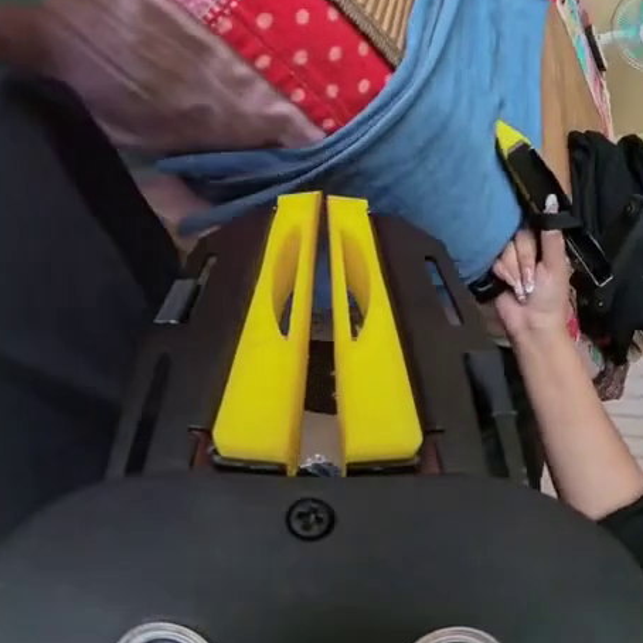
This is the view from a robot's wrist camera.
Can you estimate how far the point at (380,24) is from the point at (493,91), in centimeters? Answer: About 18.5 cm apart.
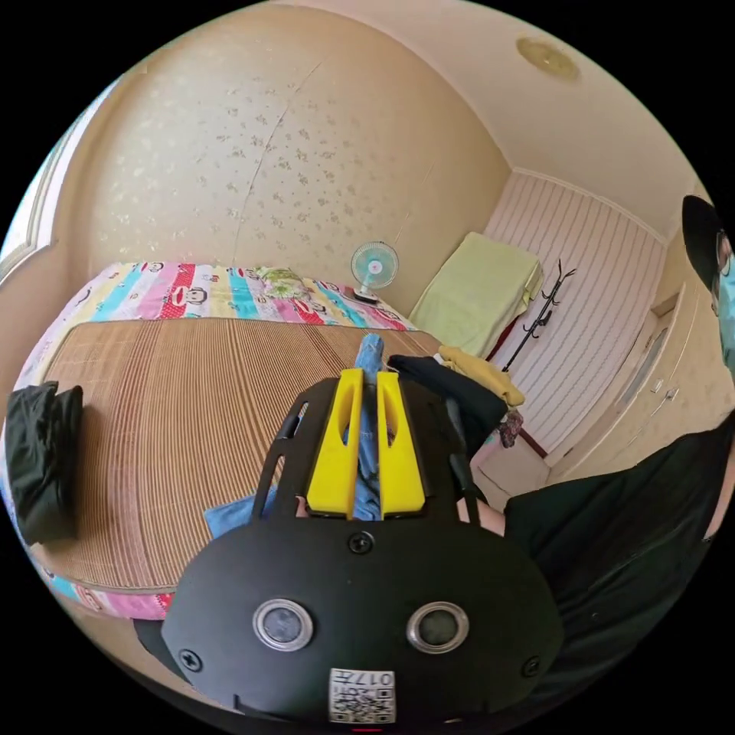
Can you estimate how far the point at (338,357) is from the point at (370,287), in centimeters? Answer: About 98.7 cm apart.
